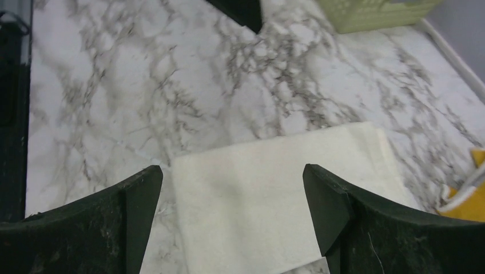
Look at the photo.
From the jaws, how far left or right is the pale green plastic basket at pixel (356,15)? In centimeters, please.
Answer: Roughly 20.7 cm to the right.
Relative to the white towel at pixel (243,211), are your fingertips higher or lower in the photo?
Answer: In the photo, the fingertips appear higher than the white towel at pixel (243,211).
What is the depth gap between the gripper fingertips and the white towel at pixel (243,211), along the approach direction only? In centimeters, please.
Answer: 4.6 cm forward.
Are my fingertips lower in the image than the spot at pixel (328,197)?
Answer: No.
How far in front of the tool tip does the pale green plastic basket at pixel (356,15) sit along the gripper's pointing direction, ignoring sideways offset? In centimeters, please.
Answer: About 35.8 cm along the axis.
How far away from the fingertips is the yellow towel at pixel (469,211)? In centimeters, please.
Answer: 33.0 cm, roughly.
